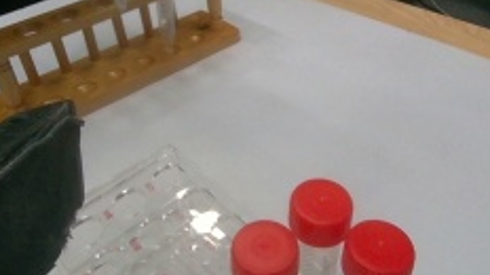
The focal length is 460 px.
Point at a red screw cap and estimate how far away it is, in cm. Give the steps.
Position in the image: (377, 254)
Edges: (342, 250), (412, 267)
Size in the image = √((412 − 342)² + (267 − 250)²) = 72 px
Physical size ≈ 2.0 cm
Distance = focal length × physical size ÷ size in the image = 460 × 2.0 ÷ 72 = 12.8 cm
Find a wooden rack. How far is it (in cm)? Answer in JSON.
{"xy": [119, 68], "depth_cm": 42.9}
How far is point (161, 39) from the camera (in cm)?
47.1
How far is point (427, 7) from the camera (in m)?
1.889
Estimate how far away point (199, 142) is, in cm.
36.3
